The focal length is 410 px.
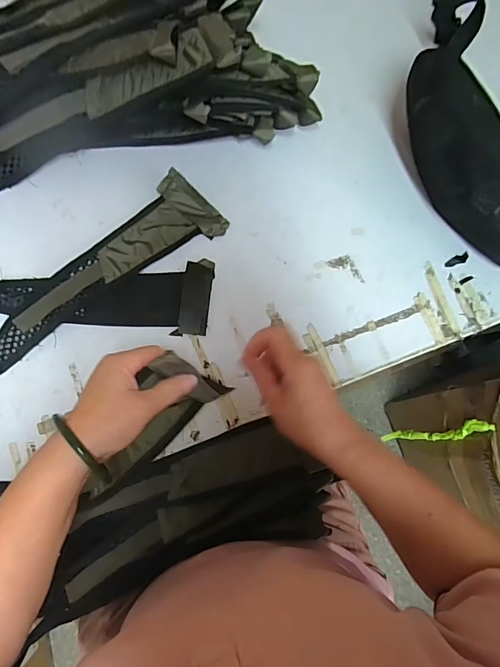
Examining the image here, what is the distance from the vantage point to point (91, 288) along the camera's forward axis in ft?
1.658

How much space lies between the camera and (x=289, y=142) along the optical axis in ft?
1.913

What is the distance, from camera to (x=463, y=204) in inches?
19.16

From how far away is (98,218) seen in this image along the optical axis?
540 mm

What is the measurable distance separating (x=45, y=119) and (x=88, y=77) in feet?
0.223

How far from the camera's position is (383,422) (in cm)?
121.9

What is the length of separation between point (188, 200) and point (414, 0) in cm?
42.5

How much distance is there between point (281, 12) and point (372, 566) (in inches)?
29.74

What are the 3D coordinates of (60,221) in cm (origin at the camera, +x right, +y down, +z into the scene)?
(-24.3, -13.4, 54.0)

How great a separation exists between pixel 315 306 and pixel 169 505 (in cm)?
30.1

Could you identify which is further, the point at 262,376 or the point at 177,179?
the point at 177,179

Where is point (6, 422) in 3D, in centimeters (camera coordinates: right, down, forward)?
(-29.4, 11.0, 46.3)

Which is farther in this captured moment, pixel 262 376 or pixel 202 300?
pixel 202 300

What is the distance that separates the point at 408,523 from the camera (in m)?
0.337

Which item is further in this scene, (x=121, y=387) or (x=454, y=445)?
(x=454, y=445)

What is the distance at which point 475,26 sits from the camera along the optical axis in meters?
0.558

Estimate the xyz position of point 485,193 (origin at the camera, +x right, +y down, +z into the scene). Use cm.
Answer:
(25.0, -14.0, 48.1)

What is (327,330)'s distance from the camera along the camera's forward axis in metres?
0.514

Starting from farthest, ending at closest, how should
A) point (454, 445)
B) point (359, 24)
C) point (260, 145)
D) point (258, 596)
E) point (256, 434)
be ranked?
point (454, 445) → point (359, 24) → point (260, 145) → point (256, 434) → point (258, 596)

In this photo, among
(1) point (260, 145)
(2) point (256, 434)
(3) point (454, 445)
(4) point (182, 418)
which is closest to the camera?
(4) point (182, 418)

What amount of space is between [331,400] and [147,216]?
1.101 ft

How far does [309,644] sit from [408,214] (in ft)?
1.642

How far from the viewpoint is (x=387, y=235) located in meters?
0.555
